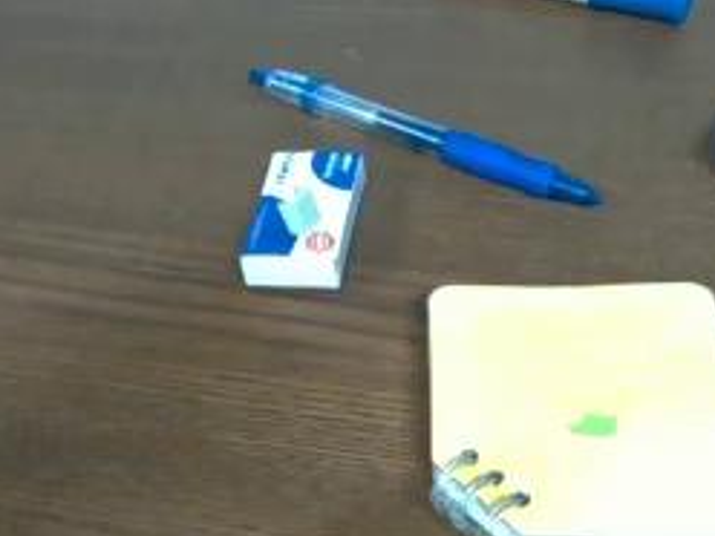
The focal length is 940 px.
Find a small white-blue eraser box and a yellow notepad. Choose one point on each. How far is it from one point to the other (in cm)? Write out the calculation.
Small white-blue eraser box: at (292, 257), depth ~ 28.4 cm
Yellow notepad: at (589, 390), depth ~ 24.6 cm
Difference across the image ~ 9.0 cm
Depth difference = 28.4 - 24.6 = 3.8 cm
Total distance = sqrt(difference across the image**2 + depth difference**2) = sqrt(9.0**2 + 3.8**2) = 9.8 cm
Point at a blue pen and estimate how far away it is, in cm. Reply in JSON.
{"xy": [474, 154], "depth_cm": 31.7}
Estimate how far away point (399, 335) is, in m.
0.280
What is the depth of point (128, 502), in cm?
25.0
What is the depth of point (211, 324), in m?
0.289
